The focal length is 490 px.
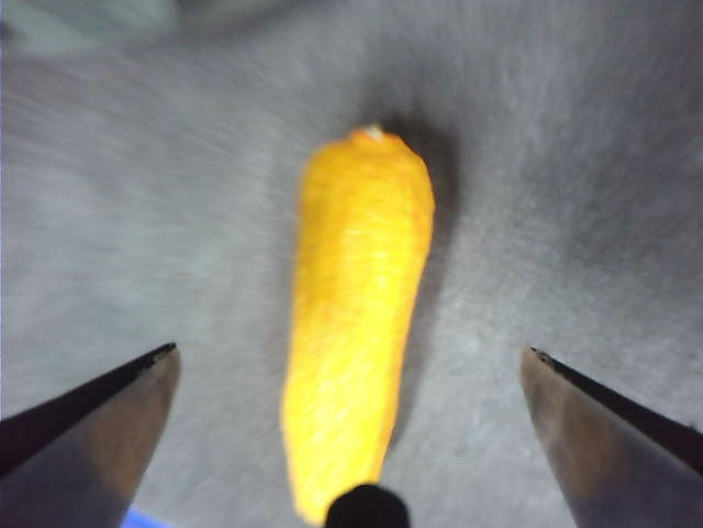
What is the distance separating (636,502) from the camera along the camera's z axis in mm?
89

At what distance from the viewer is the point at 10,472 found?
0.233 feet

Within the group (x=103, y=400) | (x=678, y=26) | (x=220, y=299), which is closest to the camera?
(x=103, y=400)

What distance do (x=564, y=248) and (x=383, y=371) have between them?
0.246 feet

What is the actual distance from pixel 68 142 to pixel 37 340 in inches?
3.28

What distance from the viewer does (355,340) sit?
15.6 centimetres

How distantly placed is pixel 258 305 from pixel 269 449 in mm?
60

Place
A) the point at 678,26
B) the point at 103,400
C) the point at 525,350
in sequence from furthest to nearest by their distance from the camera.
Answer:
the point at 678,26
the point at 525,350
the point at 103,400

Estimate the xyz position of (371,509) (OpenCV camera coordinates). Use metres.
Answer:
(0.002, 0.034, 0.069)

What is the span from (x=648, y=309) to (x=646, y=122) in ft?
0.205

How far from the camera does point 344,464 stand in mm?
165

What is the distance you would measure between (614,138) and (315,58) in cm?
10.3

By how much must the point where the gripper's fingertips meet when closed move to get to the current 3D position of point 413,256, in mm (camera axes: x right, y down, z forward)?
(16, -31, 31)

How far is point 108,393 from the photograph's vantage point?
0.319ft

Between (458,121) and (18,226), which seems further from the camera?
(18,226)

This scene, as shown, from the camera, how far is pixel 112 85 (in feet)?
0.604

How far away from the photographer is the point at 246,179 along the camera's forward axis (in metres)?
0.183

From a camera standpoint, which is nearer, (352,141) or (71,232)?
(352,141)

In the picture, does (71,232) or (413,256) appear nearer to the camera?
(413,256)

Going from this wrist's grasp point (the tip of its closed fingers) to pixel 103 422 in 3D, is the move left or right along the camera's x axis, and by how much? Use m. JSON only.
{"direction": "left", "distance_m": 0.049}

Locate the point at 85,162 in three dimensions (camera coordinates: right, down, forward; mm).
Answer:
(-105, -38, 190)

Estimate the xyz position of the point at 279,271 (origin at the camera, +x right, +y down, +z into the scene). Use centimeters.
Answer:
(-3.1, 0.3, 18.7)

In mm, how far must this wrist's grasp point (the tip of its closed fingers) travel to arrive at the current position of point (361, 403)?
41

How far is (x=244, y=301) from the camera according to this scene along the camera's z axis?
0.191 metres

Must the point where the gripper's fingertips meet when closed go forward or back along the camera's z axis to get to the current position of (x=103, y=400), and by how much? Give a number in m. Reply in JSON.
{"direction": "back", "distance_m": 0.029}

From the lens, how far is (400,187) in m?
0.148

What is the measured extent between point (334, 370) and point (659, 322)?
112 mm
